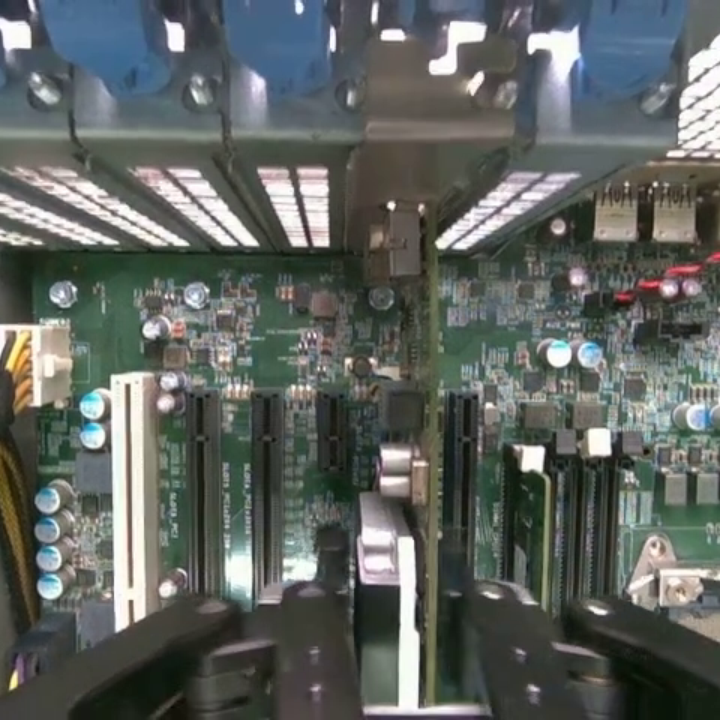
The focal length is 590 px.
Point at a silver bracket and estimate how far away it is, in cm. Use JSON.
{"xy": [438, 99], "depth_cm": 7.7}
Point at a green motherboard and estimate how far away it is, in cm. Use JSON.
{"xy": [249, 329], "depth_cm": 18.9}
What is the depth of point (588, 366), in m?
0.183
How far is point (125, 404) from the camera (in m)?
0.175
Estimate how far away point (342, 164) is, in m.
0.090
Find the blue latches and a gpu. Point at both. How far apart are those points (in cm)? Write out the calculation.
Blue latches: at (116, 38), depth ≈ 6.6 cm
Gpu: at (428, 450), depth ≈ 12.1 cm
Gap in the image plane ≈ 6.9 cm
Depth gap = 12.1 − 6.6 = 5.5 cm
Straight-line distance = √(gap in the image plane² + depth gap²) = √(6.9² + 5.5²) = 8.8 cm
